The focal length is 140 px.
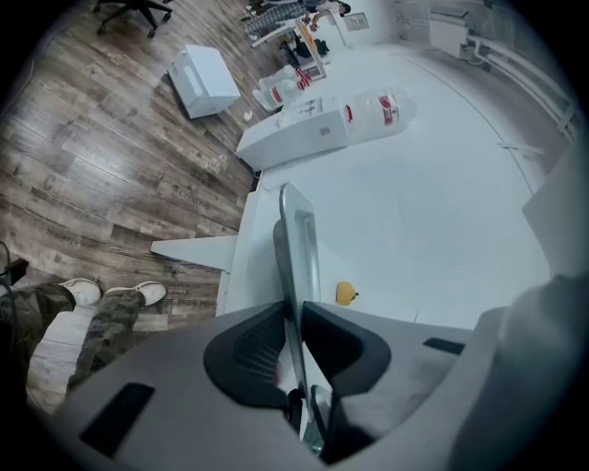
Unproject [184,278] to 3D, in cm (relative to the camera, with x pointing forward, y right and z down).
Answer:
(64.7, -61.2, 24.1)

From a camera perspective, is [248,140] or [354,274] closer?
[354,274]

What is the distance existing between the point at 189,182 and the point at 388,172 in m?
1.16

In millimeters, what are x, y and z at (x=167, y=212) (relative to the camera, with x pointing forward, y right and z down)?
(581, -668, -125)

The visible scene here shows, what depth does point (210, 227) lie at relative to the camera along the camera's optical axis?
81.8cm

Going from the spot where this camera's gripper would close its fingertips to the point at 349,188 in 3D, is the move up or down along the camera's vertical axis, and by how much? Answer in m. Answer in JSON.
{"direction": "up", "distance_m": 0.326}

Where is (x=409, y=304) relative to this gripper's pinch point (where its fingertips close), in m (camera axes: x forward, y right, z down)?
(0.338, 0.483, 0.236)

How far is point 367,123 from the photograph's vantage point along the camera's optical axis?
0.67 metres

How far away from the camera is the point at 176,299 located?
0.59 meters

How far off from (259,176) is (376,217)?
994 mm

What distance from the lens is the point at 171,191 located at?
596mm

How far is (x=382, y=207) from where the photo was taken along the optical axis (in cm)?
62.5

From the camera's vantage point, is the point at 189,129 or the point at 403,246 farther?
the point at 189,129

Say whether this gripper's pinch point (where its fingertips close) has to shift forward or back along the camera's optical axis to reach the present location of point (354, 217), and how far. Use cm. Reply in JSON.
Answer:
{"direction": "forward", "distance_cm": 57.1}

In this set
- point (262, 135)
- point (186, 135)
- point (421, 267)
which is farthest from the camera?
point (262, 135)

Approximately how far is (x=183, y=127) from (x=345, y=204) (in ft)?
3.56

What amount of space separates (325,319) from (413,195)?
2.628ft

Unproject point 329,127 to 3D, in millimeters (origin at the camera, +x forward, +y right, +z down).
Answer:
(704, 222, -659)

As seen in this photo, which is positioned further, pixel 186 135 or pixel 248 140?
pixel 248 140

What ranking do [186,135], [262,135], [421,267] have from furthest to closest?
[262,135], [186,135], [421,267]

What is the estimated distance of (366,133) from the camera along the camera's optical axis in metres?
0.73

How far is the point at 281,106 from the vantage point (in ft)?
4.01

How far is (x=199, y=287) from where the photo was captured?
720mm

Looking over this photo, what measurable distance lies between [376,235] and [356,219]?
12.9 centimetres

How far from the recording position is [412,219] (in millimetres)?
537

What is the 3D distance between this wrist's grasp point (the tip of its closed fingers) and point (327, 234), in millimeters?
643

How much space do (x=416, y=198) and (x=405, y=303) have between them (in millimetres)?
502
